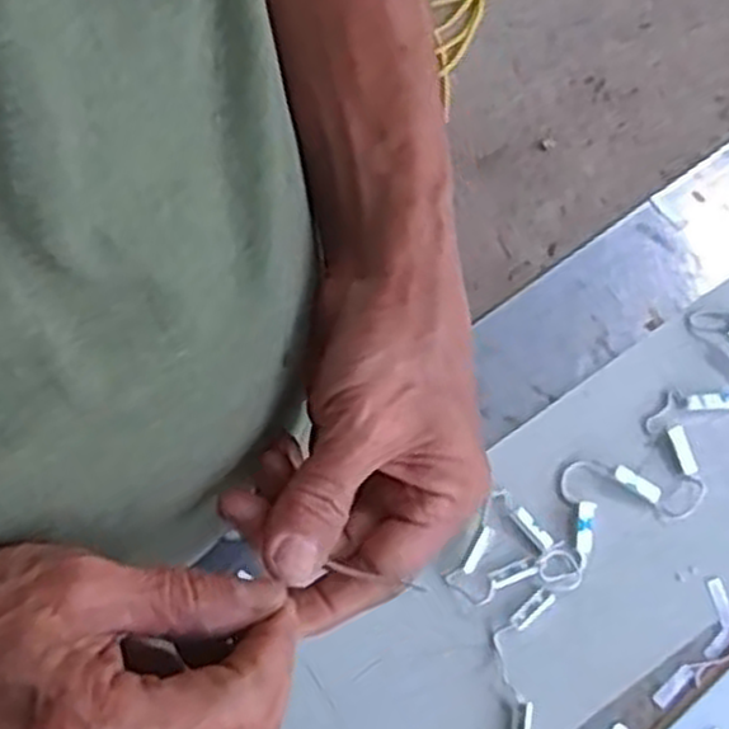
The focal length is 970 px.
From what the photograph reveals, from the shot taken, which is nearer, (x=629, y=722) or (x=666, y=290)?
(x=629, y=722)

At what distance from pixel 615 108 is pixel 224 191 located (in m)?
1.28

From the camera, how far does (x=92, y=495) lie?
301 mm

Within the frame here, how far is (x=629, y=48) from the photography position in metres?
1.55

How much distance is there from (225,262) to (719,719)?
13.30 inches

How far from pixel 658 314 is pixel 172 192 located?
0.33 metres

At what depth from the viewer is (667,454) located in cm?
51.3

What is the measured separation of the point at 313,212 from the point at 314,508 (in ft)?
0.38

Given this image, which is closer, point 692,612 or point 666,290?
point 692,612

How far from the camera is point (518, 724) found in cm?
45.9

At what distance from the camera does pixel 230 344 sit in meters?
0.32

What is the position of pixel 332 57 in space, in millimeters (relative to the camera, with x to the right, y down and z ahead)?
(-12, -108, 369)

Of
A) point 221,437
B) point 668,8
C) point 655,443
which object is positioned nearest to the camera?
point 221,437

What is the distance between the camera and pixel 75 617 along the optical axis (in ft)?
0.90

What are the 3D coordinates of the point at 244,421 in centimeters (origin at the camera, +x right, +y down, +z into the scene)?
(-4.1, 2.0, 33.3)

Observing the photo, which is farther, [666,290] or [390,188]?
[666,290]

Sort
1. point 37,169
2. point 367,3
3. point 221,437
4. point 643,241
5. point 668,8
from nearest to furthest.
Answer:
point 37,169 < point 221,437 < point 367,3 < point 643,241 < point 668,8

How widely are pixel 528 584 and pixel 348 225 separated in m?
0.22

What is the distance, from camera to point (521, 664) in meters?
0.47

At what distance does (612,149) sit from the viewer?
1456mm

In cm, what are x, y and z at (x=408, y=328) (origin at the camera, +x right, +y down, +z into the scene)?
(1.4, -1.1, 33.2)

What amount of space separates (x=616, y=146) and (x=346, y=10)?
1.17 metres

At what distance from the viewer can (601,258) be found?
565 mm
